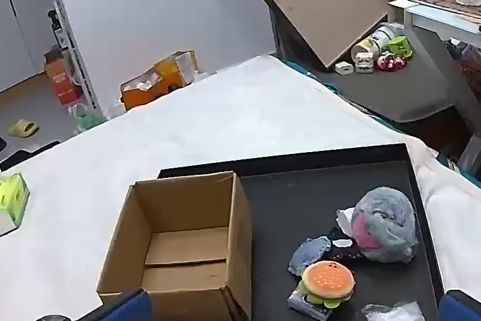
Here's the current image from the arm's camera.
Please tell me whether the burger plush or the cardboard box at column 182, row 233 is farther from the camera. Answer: The cardboard box.
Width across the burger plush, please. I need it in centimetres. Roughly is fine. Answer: 6cm.
